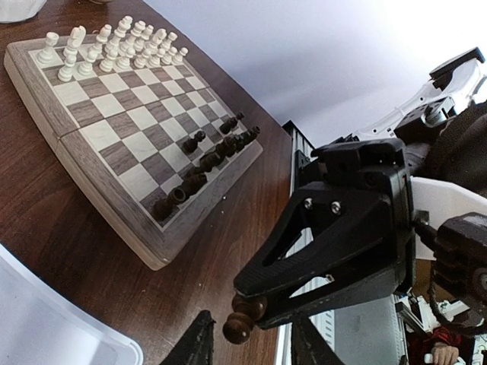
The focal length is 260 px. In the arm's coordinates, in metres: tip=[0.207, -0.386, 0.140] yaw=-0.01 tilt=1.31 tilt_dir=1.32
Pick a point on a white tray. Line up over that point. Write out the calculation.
White tray: at (65, 334)
Where the gripper would land: (248, 324)
Error right in the image ≈ -0.059 m
Error up in the image ≈ -0.012 m
Image right, in the arm's axes = (cos(yaw), sin(yaw)) = (cos(-0.01), sin(-0.01)) = (1.000, -0.010)
Image up, in the arm's axes = (-sin(yaw), cos(yaw)) = (0.010, 1.000)
Move = error right × image right + error up × image up = -0.059 × (1.000, -0.010) + (-0.012) × (0.010, 1.000) = (-0.059, -0.011) m
New position = tip + move = (0.207, -0.386) + (-0.059, -0.011) = (0.148, -0.397) m
Length of the move = √((-0.059)² + (-0.011)²) = 0.060 m
Lined up before the move (within 0.02 m)? 0.060 ≥ 0.02, so no
